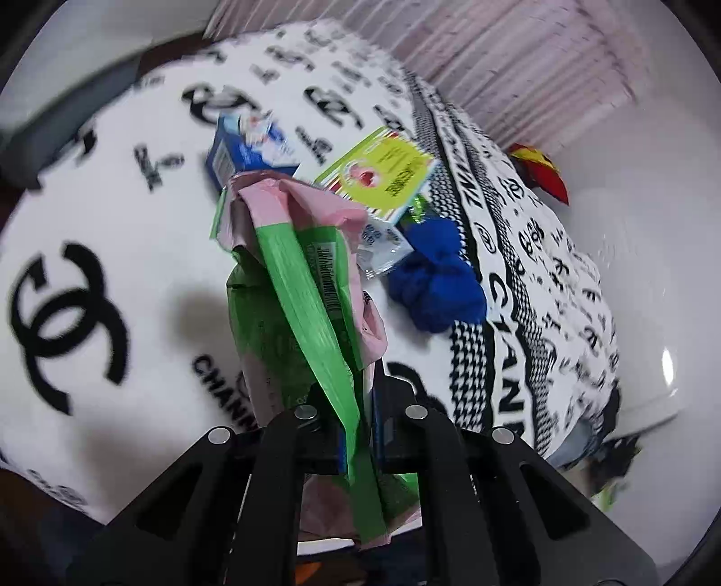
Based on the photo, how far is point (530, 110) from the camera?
1630 mm

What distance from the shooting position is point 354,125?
0.394 metres

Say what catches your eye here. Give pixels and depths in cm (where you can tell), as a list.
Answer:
- small clear sachet (383, 252)
- blue carton (245, 155): 17.1 cm
- white logo blanket (112, 225)
- yellow-green packet (383, 173): 26.5 cm

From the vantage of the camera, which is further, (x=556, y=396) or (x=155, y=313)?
(x=556, y=396)

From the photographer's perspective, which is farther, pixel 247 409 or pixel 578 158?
pixel 578 158

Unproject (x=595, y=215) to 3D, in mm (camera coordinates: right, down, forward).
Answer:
(1737, -578, 1464)

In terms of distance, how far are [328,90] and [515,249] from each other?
1.919 ft

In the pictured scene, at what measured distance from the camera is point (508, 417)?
1.095 ft

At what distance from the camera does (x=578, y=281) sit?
2.853ft

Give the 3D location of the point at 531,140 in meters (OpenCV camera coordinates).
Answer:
(1.523, -1.367, 1.879)

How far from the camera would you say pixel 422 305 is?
0.245 meters

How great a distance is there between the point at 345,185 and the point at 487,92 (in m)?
2.239

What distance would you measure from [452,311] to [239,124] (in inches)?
9.24

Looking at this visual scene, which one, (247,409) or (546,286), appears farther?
(546,286)

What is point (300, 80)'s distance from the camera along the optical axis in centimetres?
37.4

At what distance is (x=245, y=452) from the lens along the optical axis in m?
0.063

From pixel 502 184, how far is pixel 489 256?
56.9cm

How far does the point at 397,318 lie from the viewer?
26.6 centimetres
